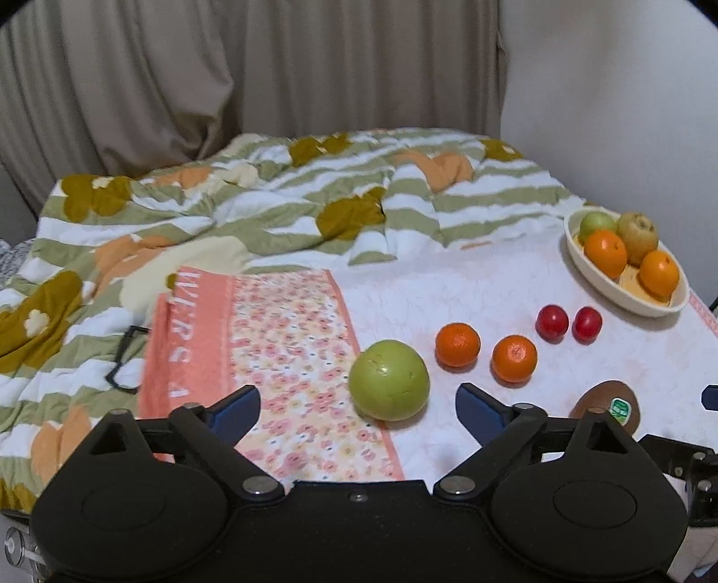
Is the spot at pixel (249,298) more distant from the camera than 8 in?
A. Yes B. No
A. Yes
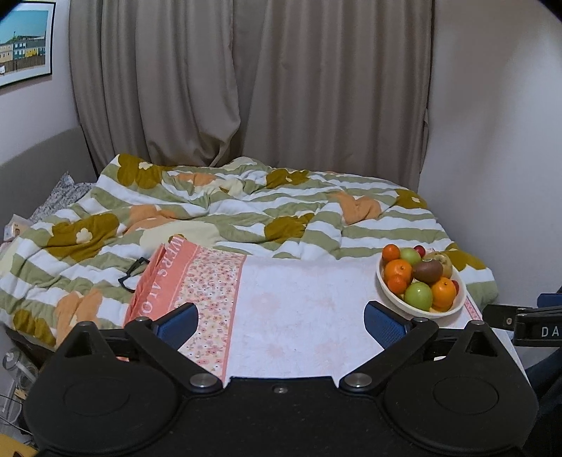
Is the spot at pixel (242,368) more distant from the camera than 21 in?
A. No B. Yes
A. No
